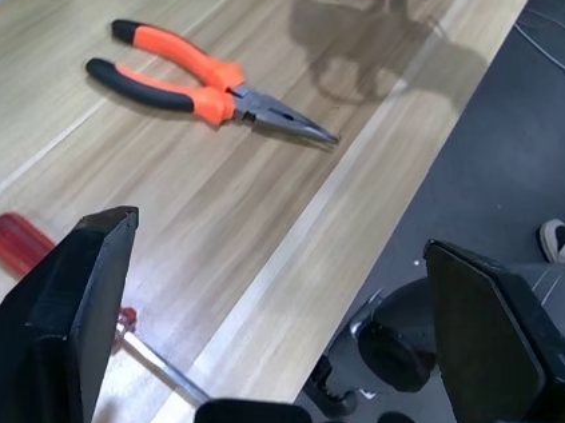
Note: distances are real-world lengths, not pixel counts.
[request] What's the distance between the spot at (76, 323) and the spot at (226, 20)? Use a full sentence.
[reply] In the real scene, the spot at (76, 323) and the spot at (226, 20) are separated by 0.34m, point to point.
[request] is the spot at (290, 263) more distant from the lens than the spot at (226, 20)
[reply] No
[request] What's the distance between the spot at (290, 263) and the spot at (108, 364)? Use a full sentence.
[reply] The 3D distance between the spot at (290, 263) and the spot at (108, 364) comes to 0.11m.
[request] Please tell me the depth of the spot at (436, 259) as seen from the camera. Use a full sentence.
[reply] Seen from the camera, the spot at (436, 259) lies at a depth of 0.12m.
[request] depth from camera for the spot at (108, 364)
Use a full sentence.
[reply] The distance between the lens and the spot at (108, 364) is 0.25m.
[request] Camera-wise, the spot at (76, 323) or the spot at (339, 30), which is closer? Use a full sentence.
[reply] Of the spot at (76, 323) and the spot at (339, 30), the camera is closer to the spot at (76, 323).
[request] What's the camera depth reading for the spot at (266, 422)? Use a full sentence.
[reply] From the lens, the spot at (266, 422) is about 0.06m away.
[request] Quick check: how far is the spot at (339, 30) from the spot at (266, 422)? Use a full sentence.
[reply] The distance from the spot at (339, 30) to the spot at (266, 422) is 0.38m.
